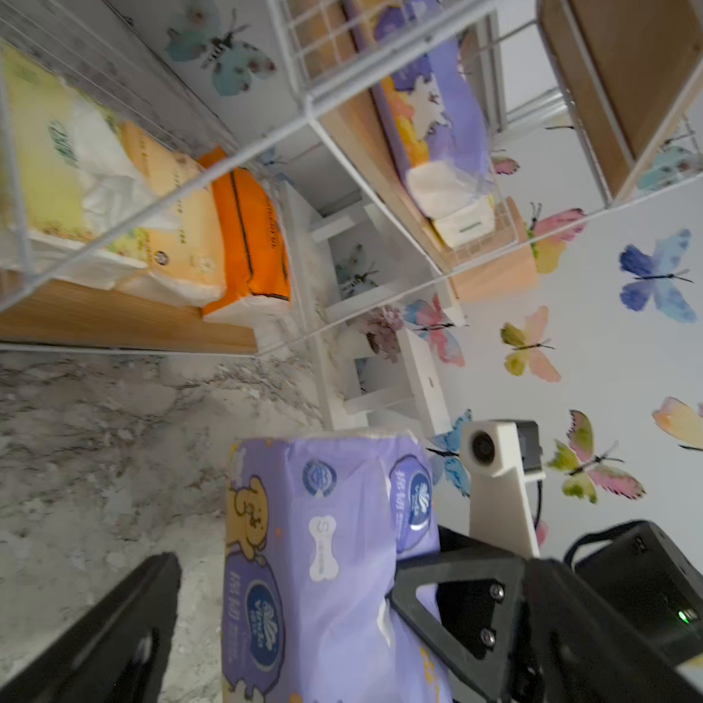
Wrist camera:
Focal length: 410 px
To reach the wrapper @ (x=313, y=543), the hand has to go left.
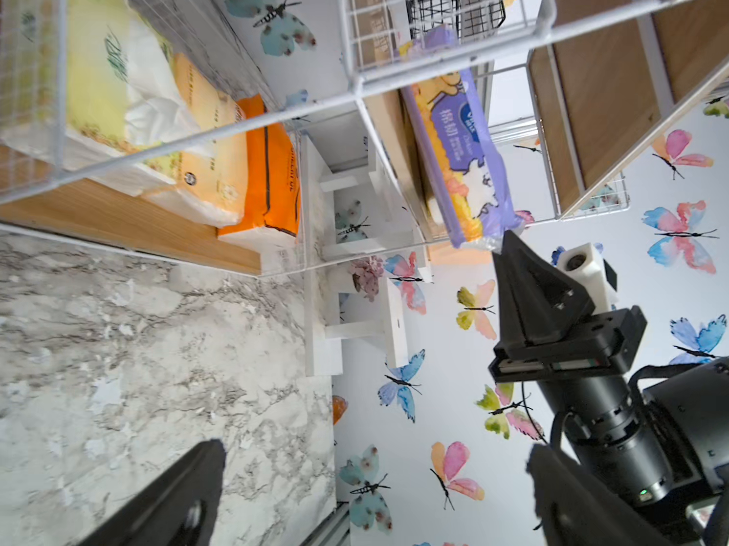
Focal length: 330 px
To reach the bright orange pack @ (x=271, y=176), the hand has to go left.
